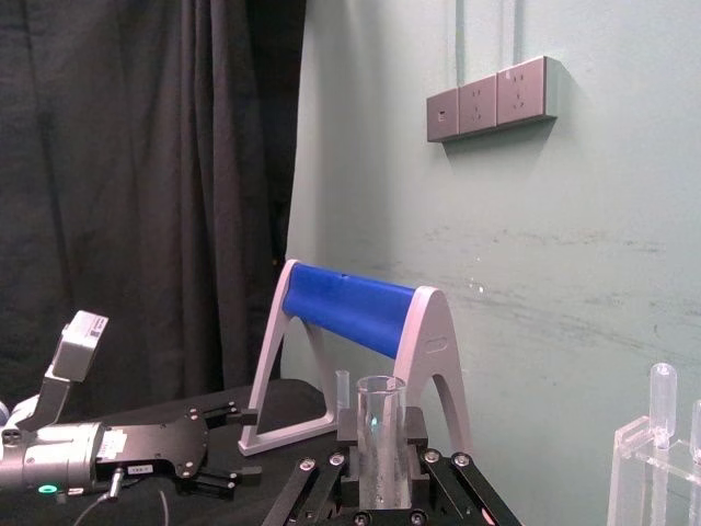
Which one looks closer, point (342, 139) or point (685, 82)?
point (685, 82)

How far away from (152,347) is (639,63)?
120.2 centimetres

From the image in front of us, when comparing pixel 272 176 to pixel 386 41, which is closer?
pixel 386 41

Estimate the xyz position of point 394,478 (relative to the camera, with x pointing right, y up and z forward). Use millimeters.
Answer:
(14, -71, 146)

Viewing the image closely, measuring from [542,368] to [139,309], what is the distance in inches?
39.66

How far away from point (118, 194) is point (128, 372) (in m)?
0.483

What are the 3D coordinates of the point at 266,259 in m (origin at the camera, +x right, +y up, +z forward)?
(-0.205, 0.025, 1.004)

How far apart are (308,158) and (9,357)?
0.974m

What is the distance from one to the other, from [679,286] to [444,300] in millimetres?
372

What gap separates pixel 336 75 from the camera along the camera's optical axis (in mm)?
1208

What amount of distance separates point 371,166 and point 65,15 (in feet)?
2.705

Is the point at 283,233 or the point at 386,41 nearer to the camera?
the point at 386,41

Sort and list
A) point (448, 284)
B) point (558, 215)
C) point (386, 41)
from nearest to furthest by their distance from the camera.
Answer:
point (558, 215) < point (448, 284) < point (386, 41)

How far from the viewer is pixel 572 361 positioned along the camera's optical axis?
0.681m

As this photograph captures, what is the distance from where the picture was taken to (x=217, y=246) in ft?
3.132

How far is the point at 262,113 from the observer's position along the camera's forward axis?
1175 mm

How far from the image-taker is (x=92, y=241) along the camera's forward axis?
1.116 metres

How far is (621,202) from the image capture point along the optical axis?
1.985 feet

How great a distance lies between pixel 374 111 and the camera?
1.072 meters

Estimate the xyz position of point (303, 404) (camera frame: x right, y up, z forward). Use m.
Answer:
(-0.091, -0.242, 0.772)

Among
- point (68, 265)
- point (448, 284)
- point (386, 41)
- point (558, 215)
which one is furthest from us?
point (68, 265)

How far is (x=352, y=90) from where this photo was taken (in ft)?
3.772

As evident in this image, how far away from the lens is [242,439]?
61.7 centimetres
